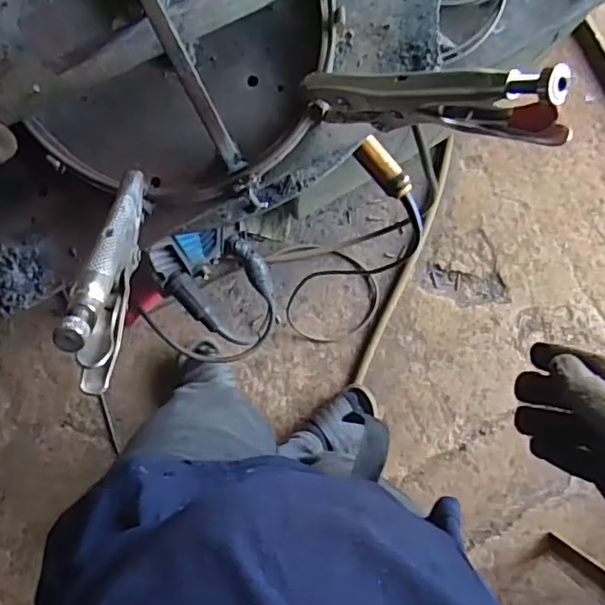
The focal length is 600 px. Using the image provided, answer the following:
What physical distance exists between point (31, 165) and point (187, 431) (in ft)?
0.950

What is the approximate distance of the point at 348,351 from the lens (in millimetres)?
1251

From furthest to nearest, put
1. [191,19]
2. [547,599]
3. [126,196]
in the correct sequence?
[547,599] → [191,19] → [126,196]

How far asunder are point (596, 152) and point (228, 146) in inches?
45.32

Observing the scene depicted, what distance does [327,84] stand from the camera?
353 millimetres

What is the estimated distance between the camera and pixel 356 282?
1.245 m

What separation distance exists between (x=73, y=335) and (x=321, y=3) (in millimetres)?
296

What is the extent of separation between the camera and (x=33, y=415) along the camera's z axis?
1219mm

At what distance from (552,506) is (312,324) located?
614 millimetres

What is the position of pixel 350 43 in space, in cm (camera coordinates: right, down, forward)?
(3.3, -18.1, 41.9)

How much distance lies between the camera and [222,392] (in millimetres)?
744

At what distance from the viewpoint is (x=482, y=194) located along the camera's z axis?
126.9cm

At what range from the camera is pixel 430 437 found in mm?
1233

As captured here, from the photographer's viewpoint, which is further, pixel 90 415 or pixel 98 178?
pixel 90 415

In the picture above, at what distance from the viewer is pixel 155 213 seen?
409 millimetres

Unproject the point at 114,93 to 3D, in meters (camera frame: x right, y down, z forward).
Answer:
(-0.132, -0.147, 0.422)

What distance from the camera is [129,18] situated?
12.79 inches

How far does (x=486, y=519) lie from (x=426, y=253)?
567 millimetres

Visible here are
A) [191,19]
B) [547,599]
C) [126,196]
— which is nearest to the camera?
[126,196]

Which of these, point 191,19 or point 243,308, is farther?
point 243,308

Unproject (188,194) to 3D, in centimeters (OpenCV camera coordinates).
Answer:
(-7.7, -7.3, 40.5)

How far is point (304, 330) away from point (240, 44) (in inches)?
33.87
